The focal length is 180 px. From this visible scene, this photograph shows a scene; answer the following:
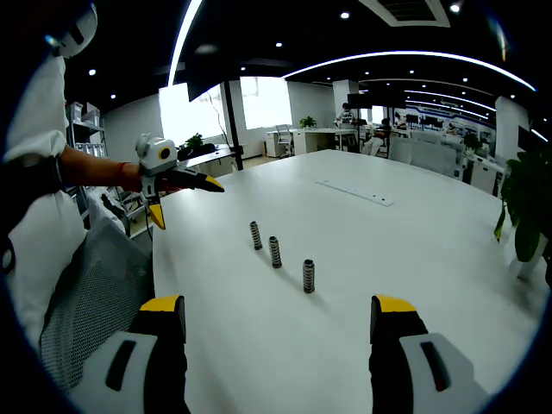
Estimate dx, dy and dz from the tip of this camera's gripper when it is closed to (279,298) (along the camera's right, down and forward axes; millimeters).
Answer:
(-4, 60, 118)

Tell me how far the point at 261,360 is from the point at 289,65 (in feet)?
17.697

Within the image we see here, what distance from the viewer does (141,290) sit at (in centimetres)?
25.3

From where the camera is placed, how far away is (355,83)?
4276 mm

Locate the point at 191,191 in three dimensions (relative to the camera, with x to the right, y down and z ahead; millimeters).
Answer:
(-391, -99, 741)

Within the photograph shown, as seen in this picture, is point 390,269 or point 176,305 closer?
point 176,305

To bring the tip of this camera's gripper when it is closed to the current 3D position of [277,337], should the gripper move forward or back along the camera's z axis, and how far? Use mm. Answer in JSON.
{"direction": "forward", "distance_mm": 62}

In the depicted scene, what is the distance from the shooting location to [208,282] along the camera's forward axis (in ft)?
0.921

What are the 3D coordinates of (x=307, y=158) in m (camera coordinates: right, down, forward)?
(0.169, -0.334, 1.044)

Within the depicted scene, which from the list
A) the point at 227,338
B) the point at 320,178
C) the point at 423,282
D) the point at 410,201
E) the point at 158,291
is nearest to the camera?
the point at 227,338

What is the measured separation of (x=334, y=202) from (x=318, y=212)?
72 mm

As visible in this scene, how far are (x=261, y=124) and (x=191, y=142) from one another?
266.7cm

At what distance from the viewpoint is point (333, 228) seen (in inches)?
15.10

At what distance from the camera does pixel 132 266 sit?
10.71 inches

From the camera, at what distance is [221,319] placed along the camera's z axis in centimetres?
21.5

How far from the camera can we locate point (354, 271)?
0.268 meters

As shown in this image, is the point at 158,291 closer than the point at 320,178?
Yes

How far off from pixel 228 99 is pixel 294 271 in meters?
1.049

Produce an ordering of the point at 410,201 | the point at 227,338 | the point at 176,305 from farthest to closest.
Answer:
the point at 410,201 → the point at 227,338 → the point at 176,305

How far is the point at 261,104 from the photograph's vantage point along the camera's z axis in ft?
15.020

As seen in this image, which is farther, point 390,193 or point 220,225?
point 390,193

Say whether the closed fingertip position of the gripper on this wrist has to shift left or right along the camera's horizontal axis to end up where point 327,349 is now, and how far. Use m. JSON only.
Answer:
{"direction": "right", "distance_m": 0.052}

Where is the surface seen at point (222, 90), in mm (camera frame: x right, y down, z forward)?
(-1487, -3241, 3788)

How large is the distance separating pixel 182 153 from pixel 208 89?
140.5cm

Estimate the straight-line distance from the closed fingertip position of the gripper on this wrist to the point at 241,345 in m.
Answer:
0.124

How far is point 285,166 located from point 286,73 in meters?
5.091

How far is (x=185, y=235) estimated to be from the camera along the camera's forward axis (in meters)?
0.425
